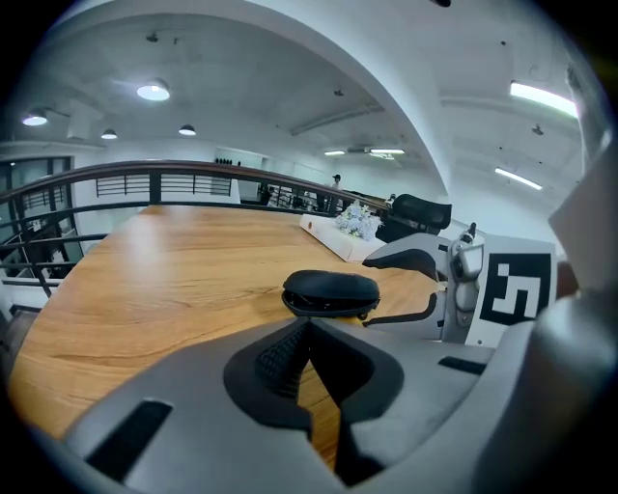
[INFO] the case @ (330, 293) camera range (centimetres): 19
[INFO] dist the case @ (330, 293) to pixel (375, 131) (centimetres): 483
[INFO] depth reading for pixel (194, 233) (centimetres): 36
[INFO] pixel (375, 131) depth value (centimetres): 323
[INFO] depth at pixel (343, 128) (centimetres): 370
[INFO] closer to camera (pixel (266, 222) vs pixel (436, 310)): pixel (436, 310)
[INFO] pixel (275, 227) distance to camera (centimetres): 58
